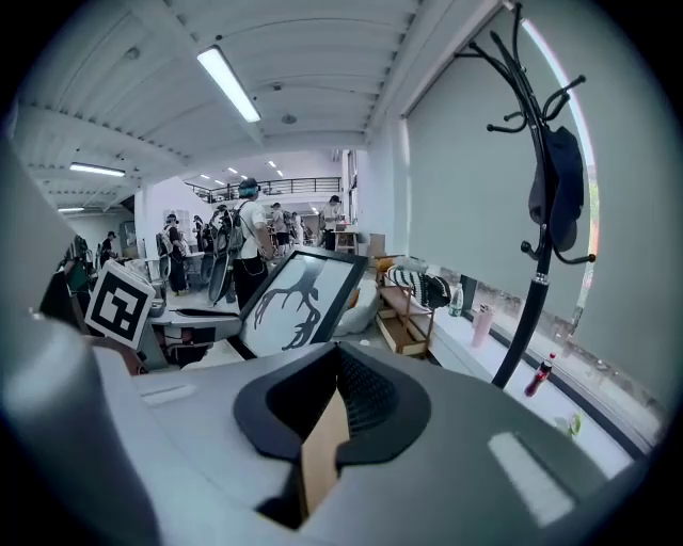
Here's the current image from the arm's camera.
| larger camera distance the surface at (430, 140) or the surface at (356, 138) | the surface at (356, 138) |
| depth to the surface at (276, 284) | 0.23 m |
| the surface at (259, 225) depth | 1.26 m |
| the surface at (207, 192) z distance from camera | 4.05 m |
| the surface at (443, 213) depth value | 1.22 m |
